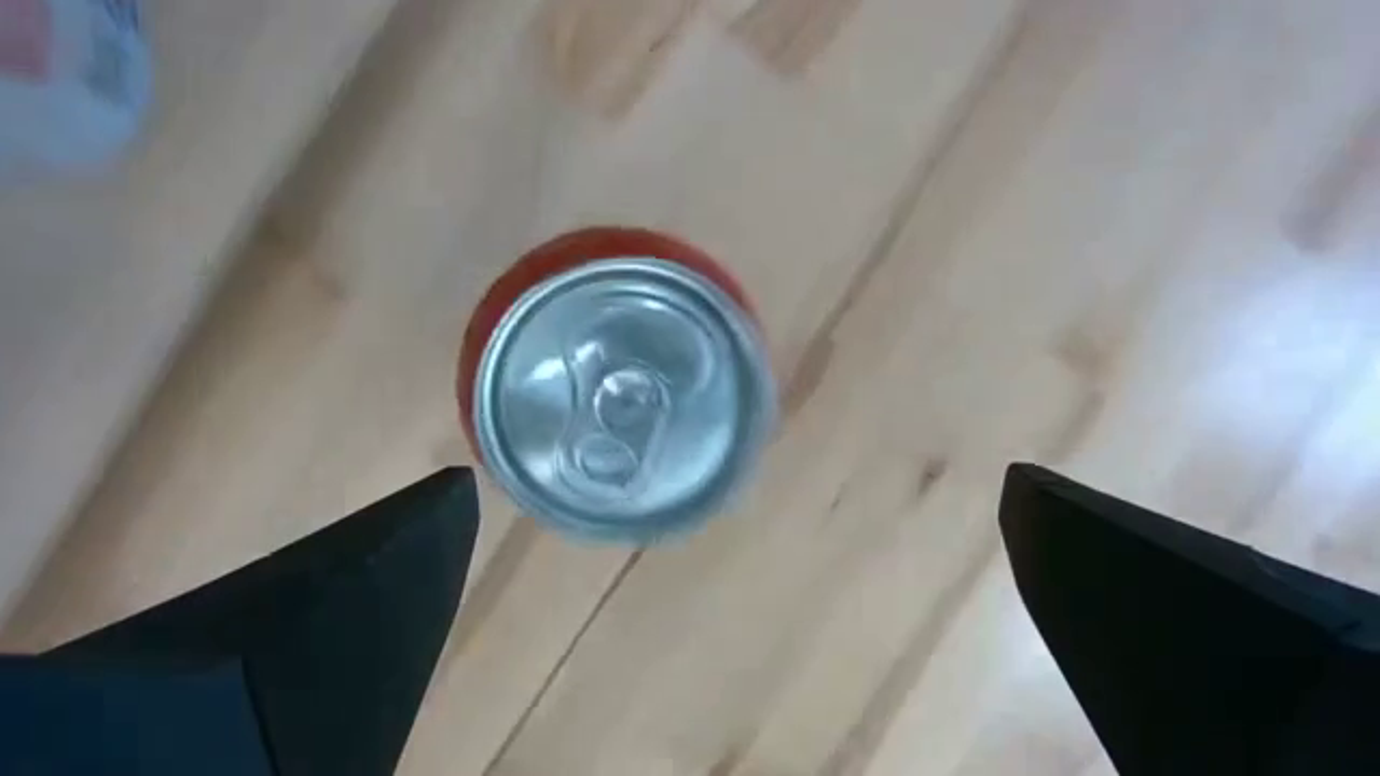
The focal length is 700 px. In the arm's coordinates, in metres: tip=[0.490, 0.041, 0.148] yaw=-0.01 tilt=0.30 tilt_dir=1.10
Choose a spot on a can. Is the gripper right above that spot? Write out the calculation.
Can: pixel (615, 386)
Where the gripper would land: (718, 474)
Error right in the image ~ -0.019 m
Error up in the image ~ 0.018 m
Image right, in the arm's axes = (cos(yaw), sin(yaw)) = (cos(-0.01), sin(-0.01)) = (1.000, -0.010)
Image up, in the arm's axes = (-sin(yaw), cos(yaw)) = (0.010, 1.000)
Move = error right * image right + error up * image up = -0.019 * (1.000, -0.010) + 0.018 * (0.010, 1.000) = (-0.019, 0.018) m
Target = tip + move = (0.490, 0.041) + (-0.019, 0.018) = (0.471, 0.059) m
Distance to move = sqrt((-0.019)**2 + 0.018**2) = 0.026 m
Lined up (within 0.02 m)? 0.026 >= 0.02, so no
